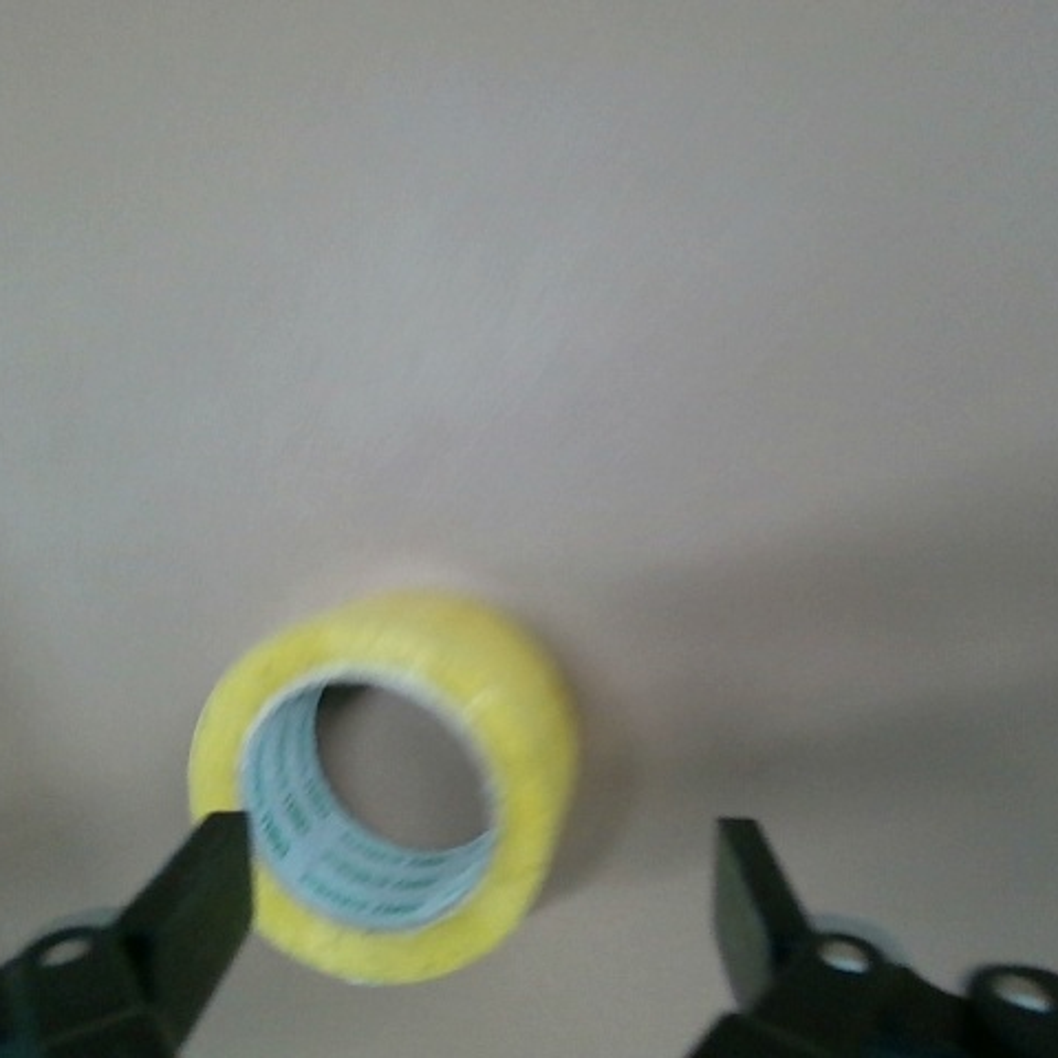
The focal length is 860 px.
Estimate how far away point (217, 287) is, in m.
0.30
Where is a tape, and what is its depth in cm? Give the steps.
Pixel: (358, 904)
Edge pixels: (307, 623), (489, 948)
Span in pixels = √((489 − 307)² + (948 − 623)²) = 372 px
Actual span ≈ 10.9 cm
Distance from the camera = focal length × actual span / span in pixels = 860 × 10.9 / 372 = 25.2 cm
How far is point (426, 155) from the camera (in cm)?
28.3
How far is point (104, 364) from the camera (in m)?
0.31
